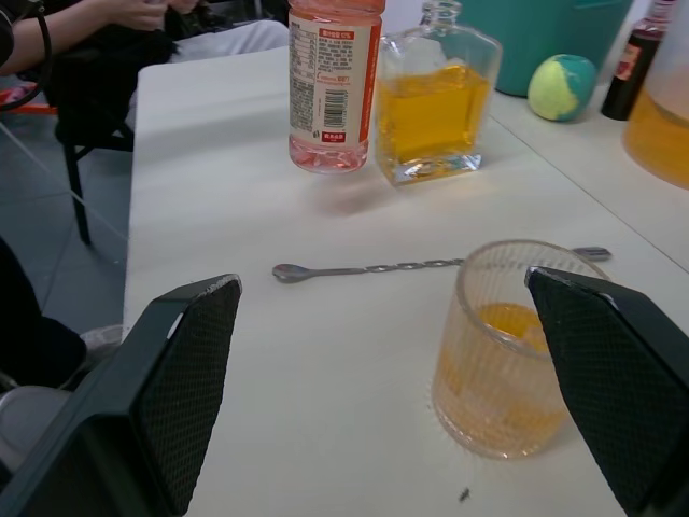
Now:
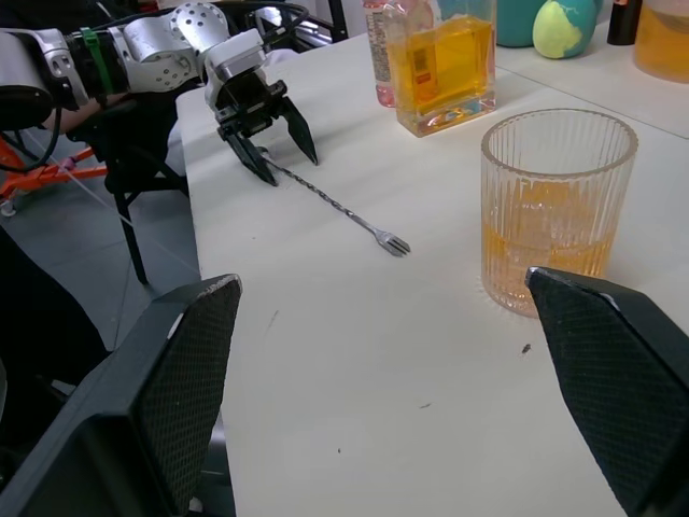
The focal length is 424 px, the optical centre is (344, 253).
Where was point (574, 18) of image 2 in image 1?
[573, 85]
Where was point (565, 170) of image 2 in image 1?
hidden
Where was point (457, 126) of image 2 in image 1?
[436, 180]
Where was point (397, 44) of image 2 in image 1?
[388, 81]
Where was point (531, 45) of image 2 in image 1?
[525, 97]
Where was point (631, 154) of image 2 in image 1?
hidden
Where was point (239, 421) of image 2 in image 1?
out of view
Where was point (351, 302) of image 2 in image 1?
[283, 391]
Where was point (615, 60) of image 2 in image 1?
[605, 135]
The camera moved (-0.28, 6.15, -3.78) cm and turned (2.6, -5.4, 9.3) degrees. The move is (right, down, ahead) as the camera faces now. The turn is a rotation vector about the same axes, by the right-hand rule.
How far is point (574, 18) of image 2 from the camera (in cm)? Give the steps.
Same point in image 1: (573, 85)
Lens distortion: small
Without the rotation = (573, 85) rotated by (-2.6, 5.4, -9.3) degrees = (592, 59)
Parallax in y = 59 - 18 = 41 px
Pixels from centre = 59 - 253 = -194 px
Depth = (focal length * move down - pixels from centre * move ahead) / parallax = (424 * 6.15 - (-194) * (-3.78)) / 41 = (2607.6 - 733.32) / 41 = 1874.28 / 41 = 45.7 cm
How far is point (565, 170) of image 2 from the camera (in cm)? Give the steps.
Same point in image 1: hidden, so can't triangulate
Depth ≈ 22.9 cm
